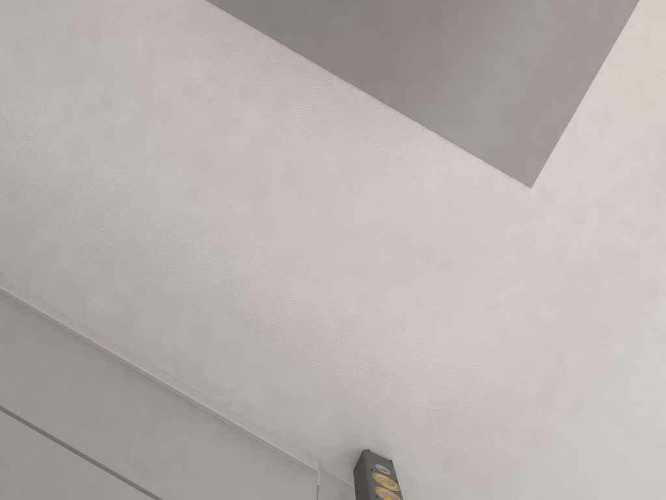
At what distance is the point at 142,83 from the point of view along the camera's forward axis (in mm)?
2640

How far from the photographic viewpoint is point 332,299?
104 inches

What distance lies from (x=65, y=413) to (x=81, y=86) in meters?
1.53

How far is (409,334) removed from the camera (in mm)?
2640

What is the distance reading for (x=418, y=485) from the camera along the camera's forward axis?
264cm

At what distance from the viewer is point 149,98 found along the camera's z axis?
2640 mm

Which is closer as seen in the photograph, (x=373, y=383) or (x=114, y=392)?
(x=114, y=392)

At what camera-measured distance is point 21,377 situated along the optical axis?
1894mm

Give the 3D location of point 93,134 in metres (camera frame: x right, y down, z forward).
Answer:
(-1.09, -0.53, 2.64)

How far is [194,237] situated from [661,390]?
225cm

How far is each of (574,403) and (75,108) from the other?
2.66 m

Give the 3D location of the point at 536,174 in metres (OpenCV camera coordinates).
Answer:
(0.93, -0.35, 2.64)

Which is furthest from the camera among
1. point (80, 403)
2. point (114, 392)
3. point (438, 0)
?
point (438, 0)

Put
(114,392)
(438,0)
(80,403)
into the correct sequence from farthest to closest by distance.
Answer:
(438,0), (114,392), (80,403)

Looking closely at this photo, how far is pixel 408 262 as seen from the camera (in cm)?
264

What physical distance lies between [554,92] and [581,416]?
149 cm

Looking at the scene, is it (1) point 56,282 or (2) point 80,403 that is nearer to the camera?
(2) point 80,403

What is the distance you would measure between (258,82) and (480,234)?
123cm

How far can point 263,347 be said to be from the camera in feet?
8.66

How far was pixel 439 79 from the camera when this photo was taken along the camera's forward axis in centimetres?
264

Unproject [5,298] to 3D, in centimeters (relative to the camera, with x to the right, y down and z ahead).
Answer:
(-139, 21, 245)

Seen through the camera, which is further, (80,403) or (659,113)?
(659,113)

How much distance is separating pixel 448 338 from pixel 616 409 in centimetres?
83
